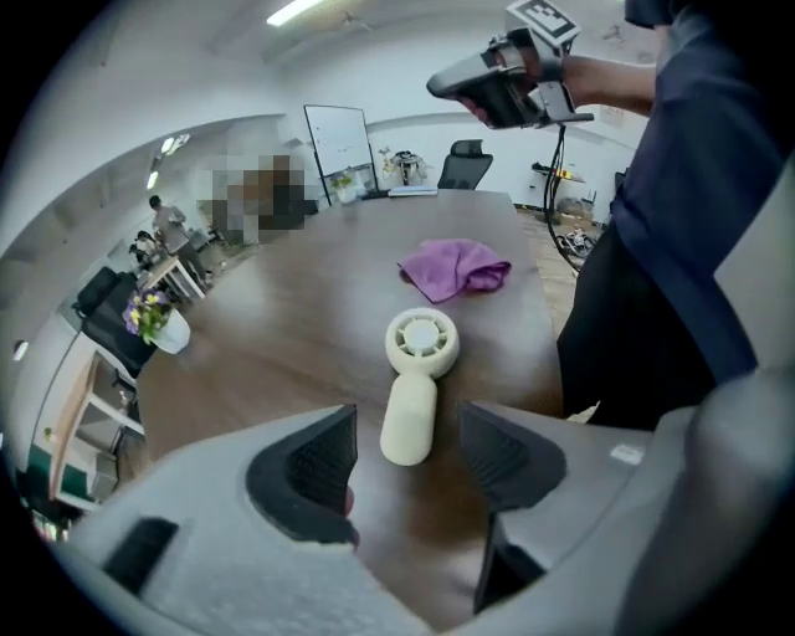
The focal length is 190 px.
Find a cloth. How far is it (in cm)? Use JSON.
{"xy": [452, 266], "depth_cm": 27.7}
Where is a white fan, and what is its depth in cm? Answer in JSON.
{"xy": [419, 347], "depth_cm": 16.9}
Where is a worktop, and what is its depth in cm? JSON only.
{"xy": [286, 336], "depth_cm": 25.5}
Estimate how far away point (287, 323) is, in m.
0.273
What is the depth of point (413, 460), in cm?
11.6
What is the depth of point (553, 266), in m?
1.525
